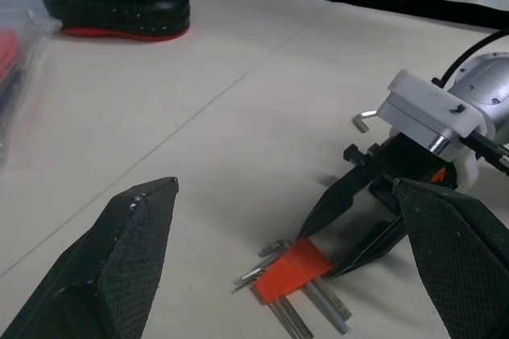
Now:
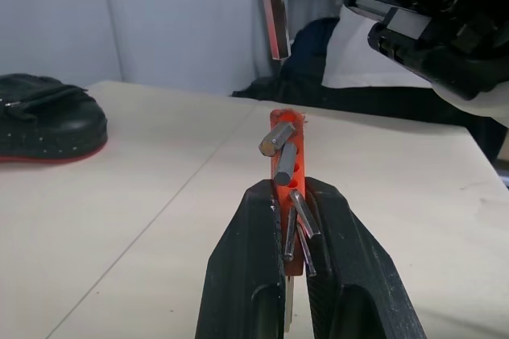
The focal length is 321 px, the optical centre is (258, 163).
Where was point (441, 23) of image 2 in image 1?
moved
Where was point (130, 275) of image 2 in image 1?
[213, 120]
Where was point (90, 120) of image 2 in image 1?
[177, 2]
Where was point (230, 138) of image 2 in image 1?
[301, 32]
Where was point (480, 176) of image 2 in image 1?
out of view
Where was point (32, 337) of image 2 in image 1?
[146, 145]
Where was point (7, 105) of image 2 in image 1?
out of view
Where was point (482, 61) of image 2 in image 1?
moved
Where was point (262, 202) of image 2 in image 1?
on the gripper
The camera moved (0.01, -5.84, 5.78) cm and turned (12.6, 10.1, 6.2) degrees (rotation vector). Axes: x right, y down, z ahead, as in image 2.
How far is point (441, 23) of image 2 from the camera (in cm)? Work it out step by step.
Same point in image 1: it moved, so can't triangulate
Estimated depth ≈ 10.5 cm
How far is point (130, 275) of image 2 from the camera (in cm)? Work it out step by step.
Same point in image 1: (213, 120)
Lens distortion: small
With the camera's turn undone = (213, 120) rotated by (-12.6, -10.1, -6.2) degrees = (153, 199)
Shift in y = 199 − 275 = -76 px
Pixels from centre = 199 − 163 = 36 px
Depth = (focal length × move down − pixels from centre × move ahead) / shift = (321 × (-5.84) − 36 × 5.78) / (-76) = (-1874.64 − 208.08) / (-76) = -2082.72 / (-76) = 27.4 cm
